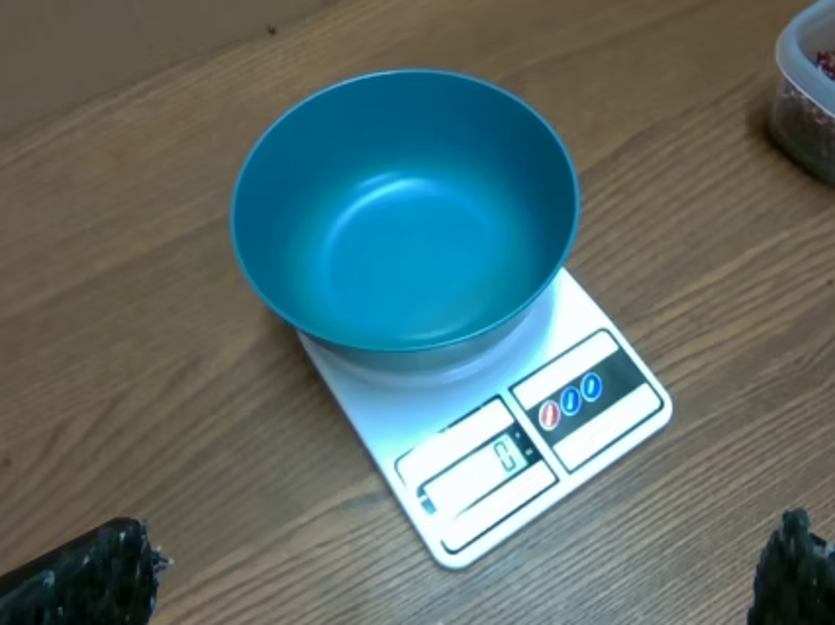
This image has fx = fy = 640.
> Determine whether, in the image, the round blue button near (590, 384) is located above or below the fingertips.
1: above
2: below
1: above
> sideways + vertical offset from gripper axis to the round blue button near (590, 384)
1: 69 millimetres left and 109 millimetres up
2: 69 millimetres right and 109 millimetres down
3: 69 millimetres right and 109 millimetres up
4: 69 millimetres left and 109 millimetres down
2: 69 millimetres right and 109 millimetres down
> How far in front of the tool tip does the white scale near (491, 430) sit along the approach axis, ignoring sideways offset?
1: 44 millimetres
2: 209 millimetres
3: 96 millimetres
2: 209 millimetres
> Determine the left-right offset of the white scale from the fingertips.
14 millimetres right
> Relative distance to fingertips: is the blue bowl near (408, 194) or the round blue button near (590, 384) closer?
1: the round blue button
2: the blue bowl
1: the round blue button
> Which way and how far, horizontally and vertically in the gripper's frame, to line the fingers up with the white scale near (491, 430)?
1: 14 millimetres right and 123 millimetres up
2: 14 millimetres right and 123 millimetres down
2: 14 millimetres right and 123 millimetres down
